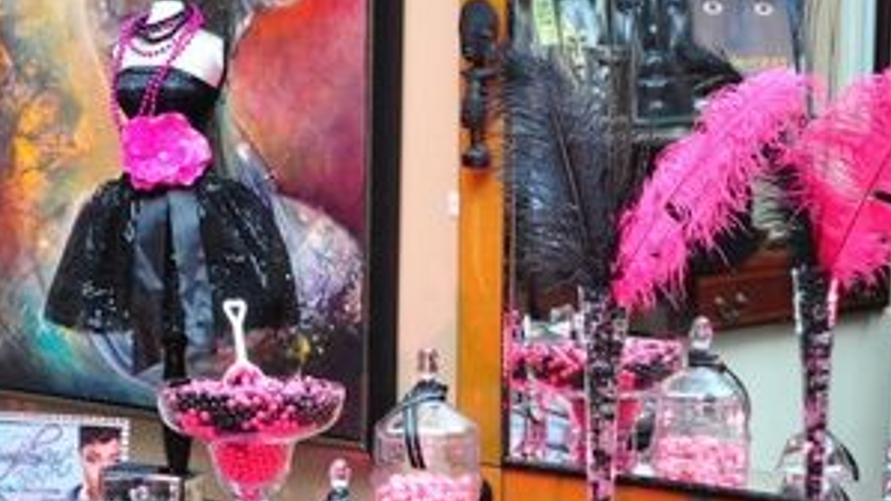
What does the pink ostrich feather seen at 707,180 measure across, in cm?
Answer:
About 12.6 cm across.
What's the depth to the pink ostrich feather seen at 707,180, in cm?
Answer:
It's roughly 498.3 cm from the lens.
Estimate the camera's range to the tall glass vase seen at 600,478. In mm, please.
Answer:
Depth: 4583 mm.
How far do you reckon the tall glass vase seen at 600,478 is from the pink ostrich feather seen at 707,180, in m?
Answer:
Around 0.598 m, point to point.
